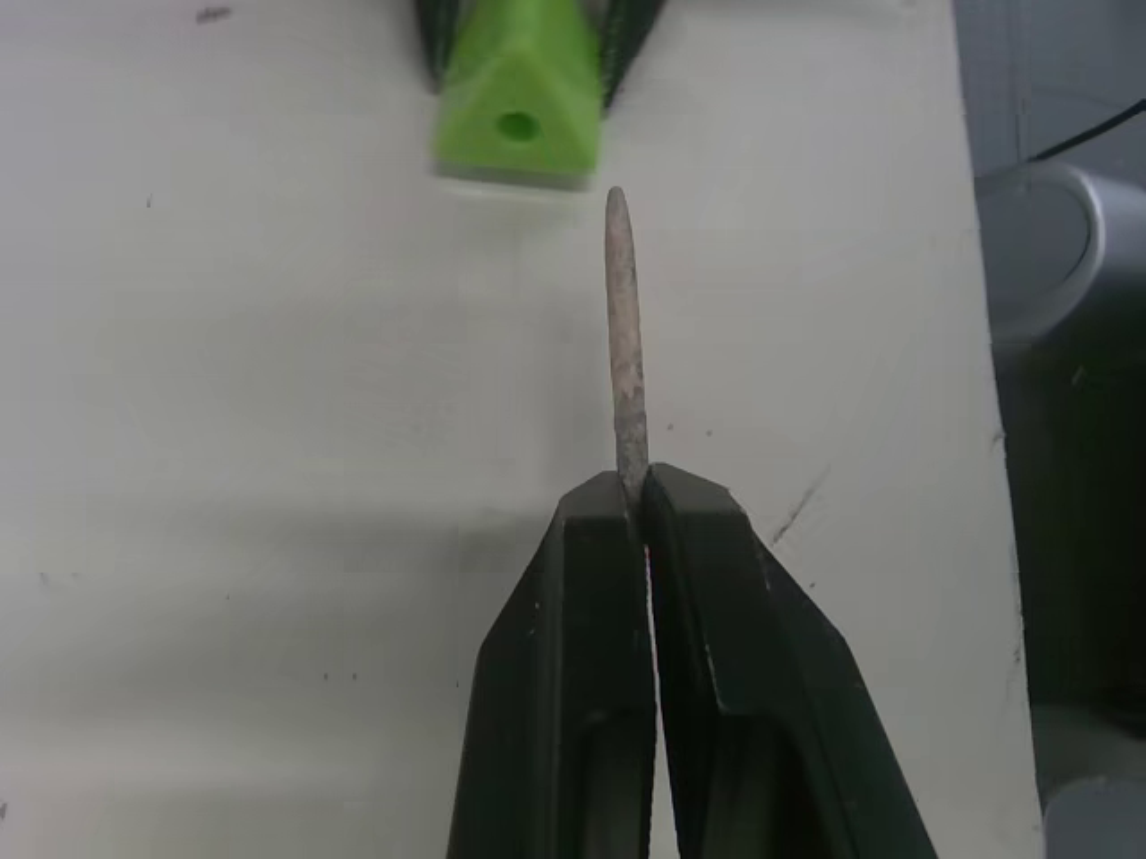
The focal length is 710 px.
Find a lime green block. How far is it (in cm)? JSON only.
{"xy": [523, 81], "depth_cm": 12.1}
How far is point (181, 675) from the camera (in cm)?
11.1
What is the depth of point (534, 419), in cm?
12.9
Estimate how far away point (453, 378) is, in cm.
12.9
